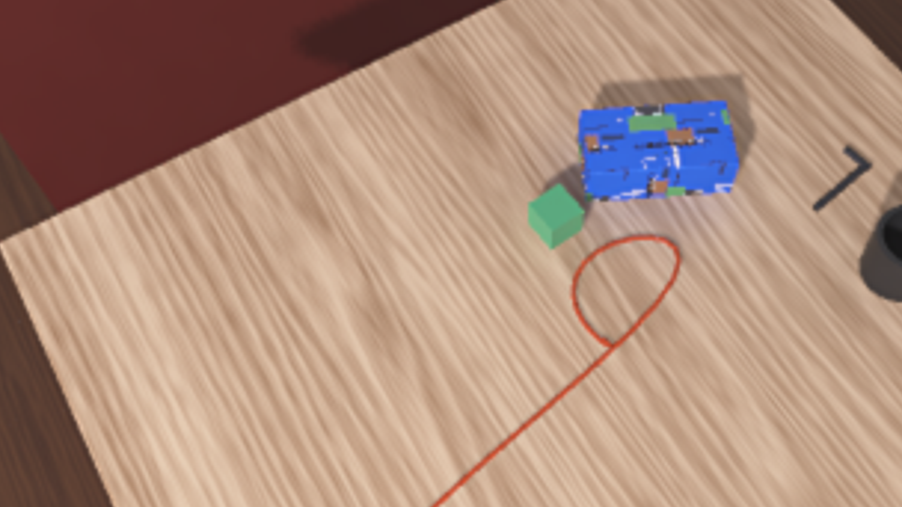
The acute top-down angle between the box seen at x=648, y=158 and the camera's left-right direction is 3°.
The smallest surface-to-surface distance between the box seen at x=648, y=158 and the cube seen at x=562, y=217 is 13 mm.
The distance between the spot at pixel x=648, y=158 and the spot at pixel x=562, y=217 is 61 mm.
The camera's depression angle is 62°.
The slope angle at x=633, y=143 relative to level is 0°.
